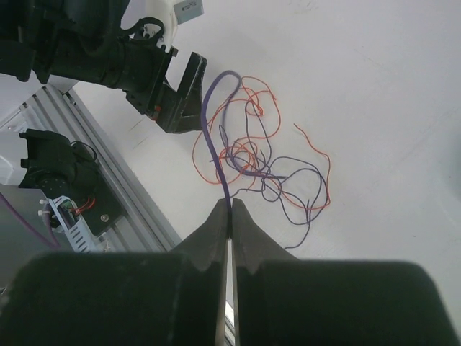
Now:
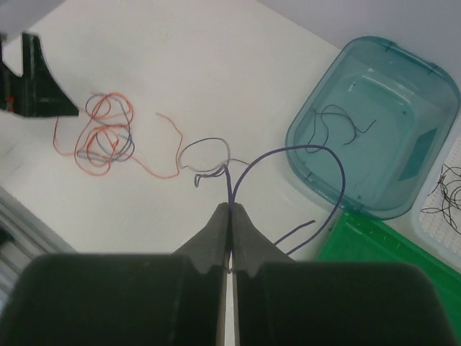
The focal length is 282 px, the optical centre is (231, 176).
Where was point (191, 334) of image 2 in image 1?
on the gripper
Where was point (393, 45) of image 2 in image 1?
out of view
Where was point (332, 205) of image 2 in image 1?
out of view
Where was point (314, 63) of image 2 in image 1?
out of view
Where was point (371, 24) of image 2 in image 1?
out of view
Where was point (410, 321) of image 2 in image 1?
on the gripper
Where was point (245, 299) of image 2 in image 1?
on the gripper
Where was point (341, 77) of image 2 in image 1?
out of view
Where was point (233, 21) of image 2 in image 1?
out of view
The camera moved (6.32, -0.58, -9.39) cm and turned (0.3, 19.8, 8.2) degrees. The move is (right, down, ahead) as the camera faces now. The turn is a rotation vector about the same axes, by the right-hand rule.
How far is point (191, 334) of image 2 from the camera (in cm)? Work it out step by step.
In image 1: it moves with the camera, so can't triangulate
Depth ≈ 4.0 cm
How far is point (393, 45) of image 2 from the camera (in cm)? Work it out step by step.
In image 1: out of view, so can't triangulate
Depth ≈ 58.2 cm
